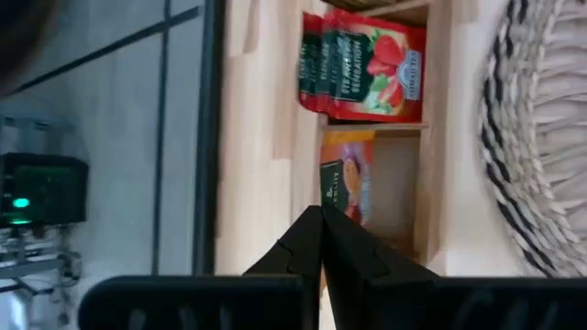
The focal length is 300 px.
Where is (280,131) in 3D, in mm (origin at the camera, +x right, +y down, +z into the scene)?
(-15, -35, 286)

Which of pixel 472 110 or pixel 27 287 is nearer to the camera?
pixel 472 110

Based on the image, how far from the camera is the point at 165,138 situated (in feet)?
5.404

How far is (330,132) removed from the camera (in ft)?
0.613

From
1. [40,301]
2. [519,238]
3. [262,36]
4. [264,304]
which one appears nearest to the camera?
[264,304]

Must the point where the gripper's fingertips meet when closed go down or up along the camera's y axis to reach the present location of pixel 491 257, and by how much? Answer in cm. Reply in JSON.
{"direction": "down", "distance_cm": 3.9}

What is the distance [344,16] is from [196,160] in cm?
21.4

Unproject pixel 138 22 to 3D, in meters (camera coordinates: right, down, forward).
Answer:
(-1.018, -0.940, 1.898)

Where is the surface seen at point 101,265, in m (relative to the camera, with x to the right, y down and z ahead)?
(-1.272, 0.638, 1.924)

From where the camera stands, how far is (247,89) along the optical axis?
0.312 meters

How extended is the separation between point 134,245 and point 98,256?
1.364 feet

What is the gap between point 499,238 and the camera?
0.188m

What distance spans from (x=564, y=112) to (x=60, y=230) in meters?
2.764

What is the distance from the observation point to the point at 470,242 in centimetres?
19.7

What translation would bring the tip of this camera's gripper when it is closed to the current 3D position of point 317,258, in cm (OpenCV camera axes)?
(-0.5, 0.2, -4.2)

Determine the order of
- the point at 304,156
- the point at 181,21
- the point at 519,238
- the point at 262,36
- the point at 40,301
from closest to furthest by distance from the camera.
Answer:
the point at 519,238 → the point at 304,156 → the point at 262,36 → the point at 181,21 → the point at 40,301

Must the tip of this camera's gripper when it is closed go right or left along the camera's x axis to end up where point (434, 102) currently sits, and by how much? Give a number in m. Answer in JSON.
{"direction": "right", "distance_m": 0.071}

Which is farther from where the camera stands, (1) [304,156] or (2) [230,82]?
(2) [230,82]

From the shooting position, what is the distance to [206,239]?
315mm

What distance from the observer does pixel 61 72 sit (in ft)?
8.052

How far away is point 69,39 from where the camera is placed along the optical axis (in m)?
2.416

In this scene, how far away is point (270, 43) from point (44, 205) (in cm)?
226.9

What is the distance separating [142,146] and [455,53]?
186.1cm

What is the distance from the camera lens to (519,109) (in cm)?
18.3

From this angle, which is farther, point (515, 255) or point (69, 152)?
point (69, 152)

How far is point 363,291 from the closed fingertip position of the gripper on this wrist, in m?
0.050

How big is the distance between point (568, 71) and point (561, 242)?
0.329 ft
